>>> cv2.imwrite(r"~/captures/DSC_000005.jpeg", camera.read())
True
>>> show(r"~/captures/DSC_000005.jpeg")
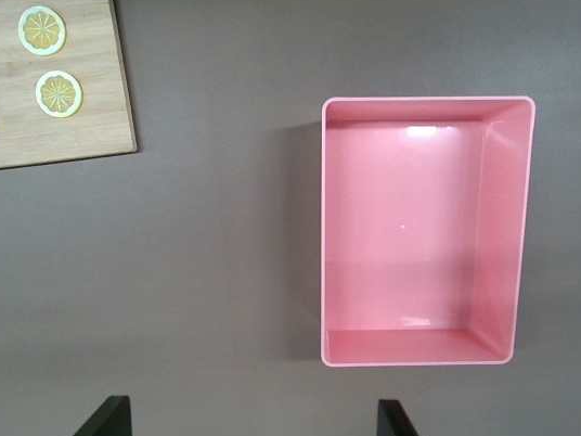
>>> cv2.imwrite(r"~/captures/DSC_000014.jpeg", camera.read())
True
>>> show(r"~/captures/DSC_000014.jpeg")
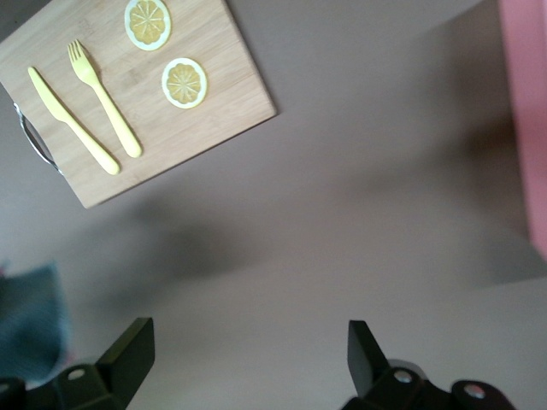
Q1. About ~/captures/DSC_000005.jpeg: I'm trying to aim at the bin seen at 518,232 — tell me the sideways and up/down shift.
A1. I'd say 29.2 centimeters right and 4.7 centimeters up.

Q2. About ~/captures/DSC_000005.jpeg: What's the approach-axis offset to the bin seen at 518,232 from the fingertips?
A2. Approximately 33.9 centimeters.

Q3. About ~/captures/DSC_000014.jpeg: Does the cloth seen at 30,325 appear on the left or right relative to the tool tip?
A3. Left for the cloth seen at 30,325.

